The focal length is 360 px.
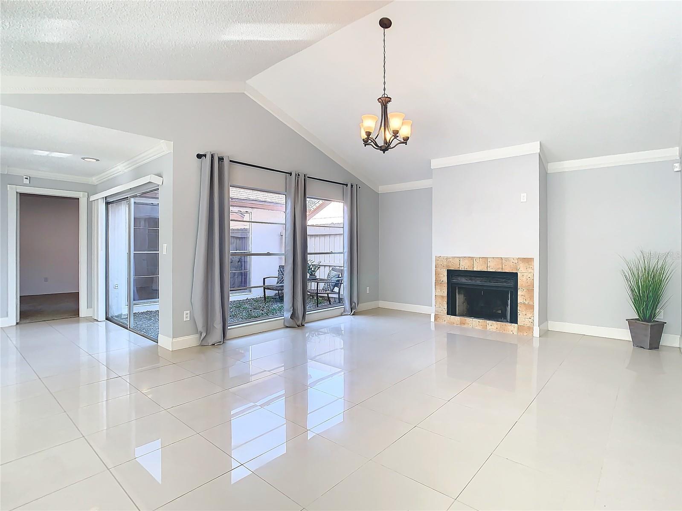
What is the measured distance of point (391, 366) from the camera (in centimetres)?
381

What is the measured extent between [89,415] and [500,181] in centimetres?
551

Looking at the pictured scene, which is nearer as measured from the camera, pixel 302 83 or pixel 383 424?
pixel 383 424

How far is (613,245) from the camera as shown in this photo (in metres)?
5.05

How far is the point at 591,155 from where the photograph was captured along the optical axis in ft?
16.6

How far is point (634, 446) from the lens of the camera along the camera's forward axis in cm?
228

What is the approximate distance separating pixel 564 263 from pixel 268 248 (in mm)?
4557

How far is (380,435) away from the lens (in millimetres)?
2393

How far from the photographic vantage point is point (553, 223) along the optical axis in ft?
18.0

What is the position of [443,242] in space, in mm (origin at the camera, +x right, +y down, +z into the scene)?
(1710, -214, 5929)

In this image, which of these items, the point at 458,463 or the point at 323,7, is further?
the point at 323,7

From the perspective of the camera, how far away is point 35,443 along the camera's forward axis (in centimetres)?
229

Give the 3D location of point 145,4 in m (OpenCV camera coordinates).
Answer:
(-1.35, -1.73, 2.46)

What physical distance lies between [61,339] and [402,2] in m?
5.78

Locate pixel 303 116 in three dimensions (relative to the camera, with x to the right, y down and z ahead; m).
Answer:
(-0.56, -2.10, 5.37)

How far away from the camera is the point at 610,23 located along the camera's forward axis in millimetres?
3098

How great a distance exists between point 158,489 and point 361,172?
6017 millimetres

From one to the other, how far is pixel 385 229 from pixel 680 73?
488 cm

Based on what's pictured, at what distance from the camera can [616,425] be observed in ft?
8.36

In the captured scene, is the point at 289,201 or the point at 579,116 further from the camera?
the point at 289,201

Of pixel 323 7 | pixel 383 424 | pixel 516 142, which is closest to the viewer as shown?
pixel 383 424

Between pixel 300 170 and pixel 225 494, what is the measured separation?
482 cm

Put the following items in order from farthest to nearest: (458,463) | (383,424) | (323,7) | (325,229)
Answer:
(325,229) > (323,7) > (383,424) > (458,463)
